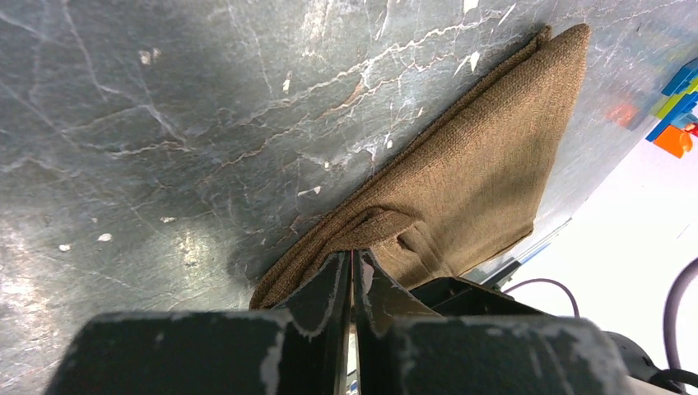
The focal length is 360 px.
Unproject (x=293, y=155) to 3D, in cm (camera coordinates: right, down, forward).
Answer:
(-1.8, -1.3, 10.3)

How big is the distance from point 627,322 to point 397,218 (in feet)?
2.502

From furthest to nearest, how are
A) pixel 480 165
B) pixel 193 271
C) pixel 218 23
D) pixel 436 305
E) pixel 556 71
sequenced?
pixel 436 305 > pixel 480 165 > pixel 556 71 > pixel 193 271 > pixel 218 23

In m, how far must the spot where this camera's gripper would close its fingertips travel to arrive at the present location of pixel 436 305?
0.101

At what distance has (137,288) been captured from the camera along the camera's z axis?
0.327 feet

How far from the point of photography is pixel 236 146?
0.088m

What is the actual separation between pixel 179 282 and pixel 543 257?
2.714 ft

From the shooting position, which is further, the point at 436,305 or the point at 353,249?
the point at 436,305

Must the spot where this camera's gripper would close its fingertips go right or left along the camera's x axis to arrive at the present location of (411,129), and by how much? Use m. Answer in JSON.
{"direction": "right", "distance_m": 0.023}

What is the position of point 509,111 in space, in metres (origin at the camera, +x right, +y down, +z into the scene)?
(0.062, -0.035, 0.142)

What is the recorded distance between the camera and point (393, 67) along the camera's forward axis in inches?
4.07

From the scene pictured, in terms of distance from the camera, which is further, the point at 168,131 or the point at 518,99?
the point at 518,99

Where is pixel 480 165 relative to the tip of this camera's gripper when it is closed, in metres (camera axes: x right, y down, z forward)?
(0.061, -0.034, 0.017)

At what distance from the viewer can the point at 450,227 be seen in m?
0.208

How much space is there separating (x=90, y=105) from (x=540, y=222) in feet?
1.684

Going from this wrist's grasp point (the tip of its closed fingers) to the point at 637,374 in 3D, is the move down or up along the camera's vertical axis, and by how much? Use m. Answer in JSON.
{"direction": "down", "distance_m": 0.094}

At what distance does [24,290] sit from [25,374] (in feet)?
0.116

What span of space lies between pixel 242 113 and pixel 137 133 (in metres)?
0.022

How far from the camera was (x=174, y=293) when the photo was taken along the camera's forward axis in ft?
0.364

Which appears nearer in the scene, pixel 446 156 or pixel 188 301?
pixel 188 301

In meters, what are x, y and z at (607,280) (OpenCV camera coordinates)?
(0.491, 0.158, 0.684)

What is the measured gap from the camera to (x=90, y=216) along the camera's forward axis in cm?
7.7

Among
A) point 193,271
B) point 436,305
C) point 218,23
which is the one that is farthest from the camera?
point 436,305

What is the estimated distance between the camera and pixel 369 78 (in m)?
0.100

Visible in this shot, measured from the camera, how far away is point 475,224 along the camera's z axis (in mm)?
229

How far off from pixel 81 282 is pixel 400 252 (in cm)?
13.1

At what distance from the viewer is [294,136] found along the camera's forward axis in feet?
0.320
